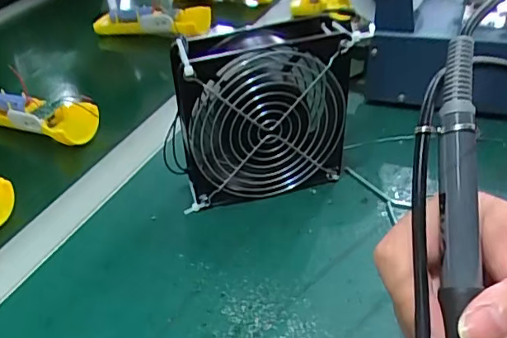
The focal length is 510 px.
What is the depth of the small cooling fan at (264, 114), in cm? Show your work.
Opposite edges: (264, 25), (264, 198)
True size ≈ 12.9 cm
Size in pixels = 198 - 25 = 173 px
Depth = focal length × true size / size in pixels = 510 × 12.9 / 173 = 38.0 cm
